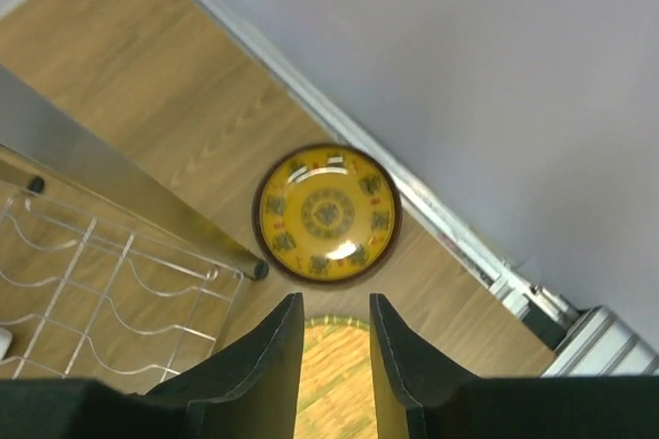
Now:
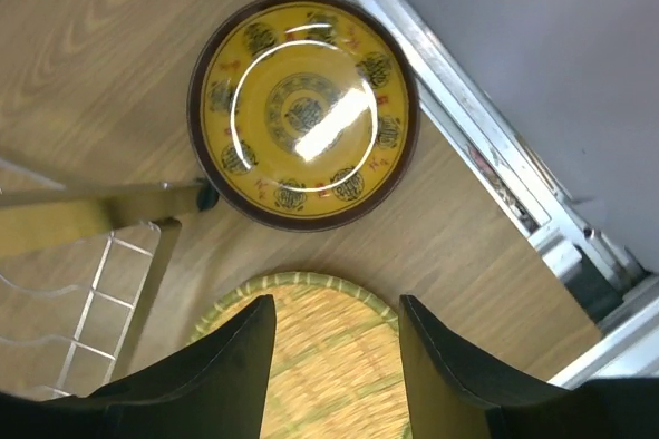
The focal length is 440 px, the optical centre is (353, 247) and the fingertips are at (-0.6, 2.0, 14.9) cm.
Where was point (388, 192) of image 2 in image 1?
[385, 257]
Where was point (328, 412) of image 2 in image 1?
[353, 434]
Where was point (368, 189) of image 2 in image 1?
[371, 258]
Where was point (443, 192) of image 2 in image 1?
[423, 258]
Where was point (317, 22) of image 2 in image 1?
[333, 159]
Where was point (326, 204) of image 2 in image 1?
[343, 270]
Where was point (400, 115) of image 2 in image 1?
[389, 209]
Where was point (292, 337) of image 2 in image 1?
[324, 369]
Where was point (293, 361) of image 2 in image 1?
[325, 390]
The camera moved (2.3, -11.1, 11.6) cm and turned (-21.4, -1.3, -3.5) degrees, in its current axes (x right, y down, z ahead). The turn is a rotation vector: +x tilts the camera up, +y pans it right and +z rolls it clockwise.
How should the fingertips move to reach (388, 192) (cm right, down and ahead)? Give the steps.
In image 1: (385, 257)
Lens distortion: small
Corrected for the turn = (385, 257) rotated by (21.4, 1.3, 3.5) degrees = (402, 88)
Shift in y = 88 - 192 = -104 px
Pixels from centre = 88 - 247 = -159 px
Depth = (focal length * move down - pixels from centre * move ahead) / shift = (440 * (-11.1) - (-159) * 11.6) / (-104) = (-4884 - (-1844.4)) / (-104) = -3039.6 / (-104) = 29.2 cm
Right of the camera = (x - centre x) * depth / focal length = (388 - 353) * 29.2 / 440 = 2.3 cm
Down from the camera = (y - centre y) * depth / focal length = (192 - 247) * 29.2 / 440 = -3.6 cm
From the fingertips = (right, down, depth) - fingertips = (2.3, -3.6, 29.2) - (-0.6, 2.0, 14.9) = (2.9, -5.6, 14.3) cm
Between the fingers? no
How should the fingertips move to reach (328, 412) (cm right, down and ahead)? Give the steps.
In image 1: (353, 434)
Lens distortion: small
Corrected for the turn = (353, 434) rotated by (21.4, 1.3, 3.5) degrees = (357, 260)
Shift in y = 260 - 412 = -152 px
Pixels from centre = 260 - 247 = 13 px
Depth = (focal length * move down - pixels from centre * move ahead) / shift = (440 * (-11.1) - 13 * 11.6) / (-152) = (-4884 - 150.8) / (-152) = -5034.8 / (-152) = 33.1 cm
Right of the camera = (x - centre x) * depth / focal length = (328 - 353) * 33.1 / 440 = -1.9 cm
Down from the camera = (y - centre y) * depth / focal length = (412 - 247) * 33.1 / 440 = 12.4 cm
From the fingertips = (right, down, depth) - fingertips = (-1.9, 12.4, 33.1) - (-0.6, 2.0, 14.9) = (-1.3, 10.4, 18.2) cm
Between the fingers? no
